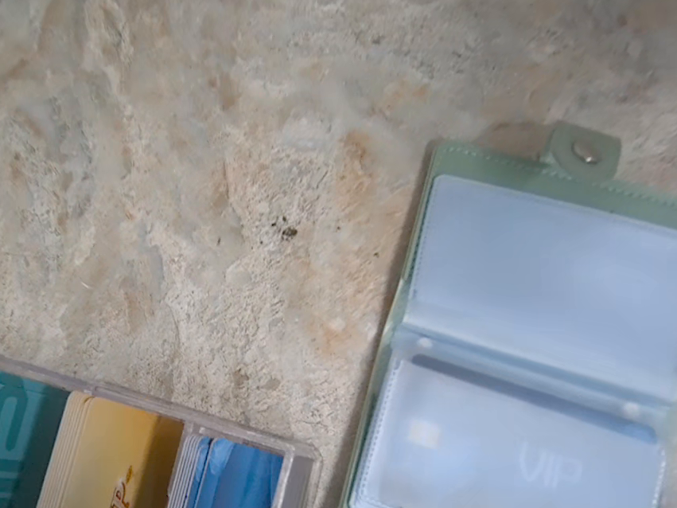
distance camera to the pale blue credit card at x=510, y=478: 0.21m
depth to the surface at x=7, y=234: 0.21m
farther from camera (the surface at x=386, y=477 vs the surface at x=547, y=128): the surface at x=547, y=128
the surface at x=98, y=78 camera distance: 0.24m
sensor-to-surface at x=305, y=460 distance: 0.20m
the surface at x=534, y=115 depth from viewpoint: 0.27m
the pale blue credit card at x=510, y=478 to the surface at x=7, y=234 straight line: 0.22m
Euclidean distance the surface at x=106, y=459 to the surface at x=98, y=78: 0.17m
